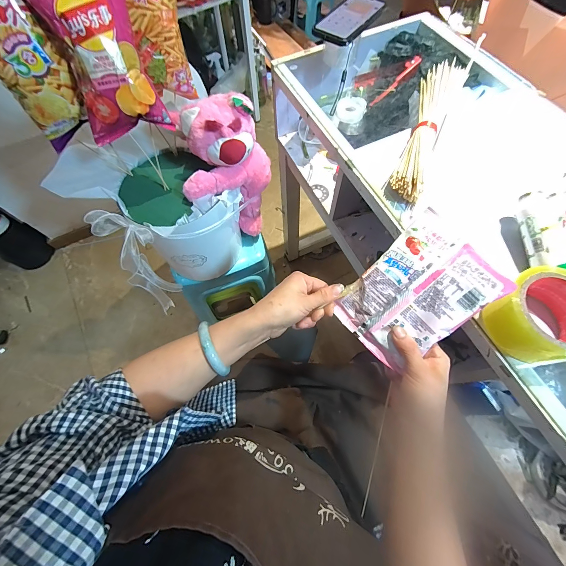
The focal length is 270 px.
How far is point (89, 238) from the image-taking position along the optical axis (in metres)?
1.30

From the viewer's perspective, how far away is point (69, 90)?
0.41 meters

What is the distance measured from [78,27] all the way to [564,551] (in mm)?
955

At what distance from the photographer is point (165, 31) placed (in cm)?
42.5

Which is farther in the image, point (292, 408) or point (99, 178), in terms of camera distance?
point (99, 178)

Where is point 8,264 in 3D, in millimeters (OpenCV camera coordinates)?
(-1261, -84, 1228)

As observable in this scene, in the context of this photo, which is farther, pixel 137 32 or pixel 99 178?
pixel 99 178

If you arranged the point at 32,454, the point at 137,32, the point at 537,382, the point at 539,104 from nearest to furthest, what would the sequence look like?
the point at 32,454, the point at 537,382, the point at 137,32, the point at 539,104

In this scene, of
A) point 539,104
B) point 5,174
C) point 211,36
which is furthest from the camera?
point 211,36

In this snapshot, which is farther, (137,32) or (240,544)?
(137,32)

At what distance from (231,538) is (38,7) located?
2.003ft

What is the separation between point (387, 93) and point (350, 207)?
269 millimetres

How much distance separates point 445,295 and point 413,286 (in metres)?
0.03

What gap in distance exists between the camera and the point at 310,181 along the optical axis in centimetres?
65.6

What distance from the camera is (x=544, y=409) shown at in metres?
0.30

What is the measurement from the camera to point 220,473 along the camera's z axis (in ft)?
0.70

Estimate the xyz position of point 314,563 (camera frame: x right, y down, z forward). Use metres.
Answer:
(0.023, 0.209, 0.200)

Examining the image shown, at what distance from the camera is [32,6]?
0.34 metres

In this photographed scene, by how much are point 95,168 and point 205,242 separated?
260 mm

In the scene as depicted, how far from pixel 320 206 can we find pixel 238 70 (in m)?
1.41

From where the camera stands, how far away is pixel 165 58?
1.473ft

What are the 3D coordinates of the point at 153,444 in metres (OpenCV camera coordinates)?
(-0.102, 0.128, 0.211)

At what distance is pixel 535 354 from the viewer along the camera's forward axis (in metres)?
0.30
